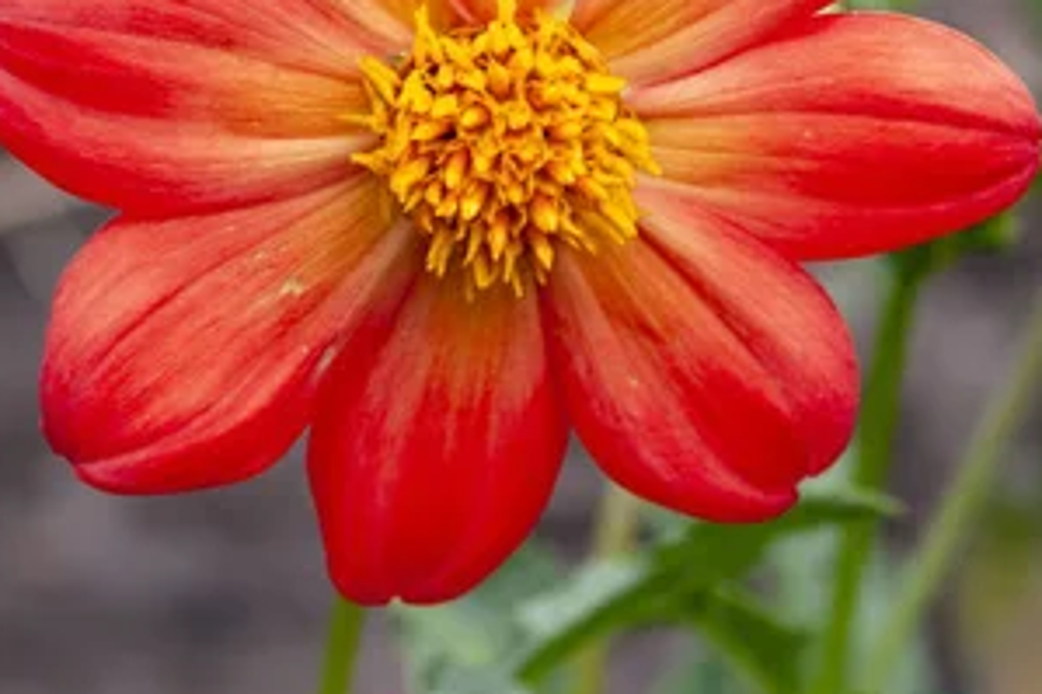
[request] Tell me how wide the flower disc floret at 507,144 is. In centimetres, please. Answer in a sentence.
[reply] Measured across, the flower disc floret at 507,144 comes to 2.1 centimeters.
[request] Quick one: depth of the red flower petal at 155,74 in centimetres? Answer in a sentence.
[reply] The depth at the red flower petal at 155,74 is 28.6 centimeters.
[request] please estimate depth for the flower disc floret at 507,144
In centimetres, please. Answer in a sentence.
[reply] The z-distance from the camera to the flower disc floret at 507,144 is 29.3 centimeters.
